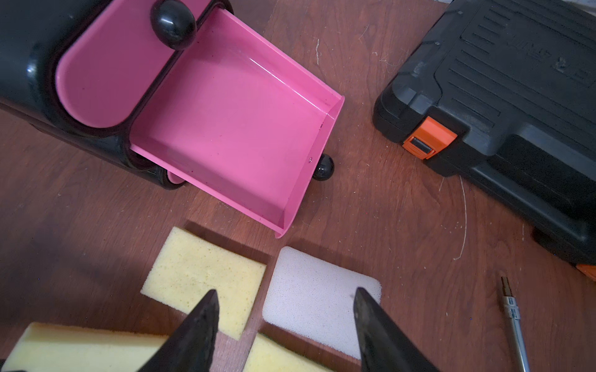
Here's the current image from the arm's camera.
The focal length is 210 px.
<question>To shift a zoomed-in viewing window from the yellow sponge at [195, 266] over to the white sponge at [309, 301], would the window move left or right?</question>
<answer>right</answer>
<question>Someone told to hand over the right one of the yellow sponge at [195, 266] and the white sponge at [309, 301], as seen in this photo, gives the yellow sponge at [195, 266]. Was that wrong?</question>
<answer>yes</answer>
